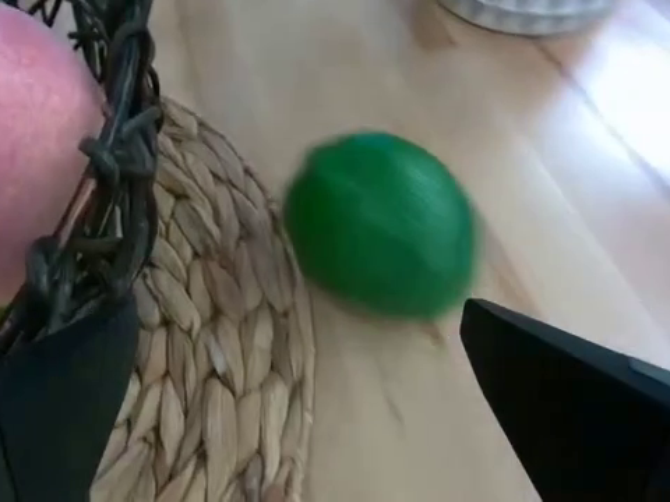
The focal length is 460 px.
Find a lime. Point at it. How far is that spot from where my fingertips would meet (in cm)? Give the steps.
Where the fingertips would meet: pixel (314, 330), depth ≈ 10.9 cm
Lime: pixel (377, 209), depth ≈ 17.0 cm
Ahead = object depth - fingertip depth = 17.0 - 10.9 = 6.1 cm
Right of the fingertips ≈ 3.0 cm
Down from the fingertips ≈ -3.5 cm
Straight-line distance = √(ahead² + right² + down²) = √(6.1² + 3.0² + (-3.5)²) = 7.6 cm
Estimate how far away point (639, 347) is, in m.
0.186
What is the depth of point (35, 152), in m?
0.101
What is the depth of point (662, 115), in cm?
24.6
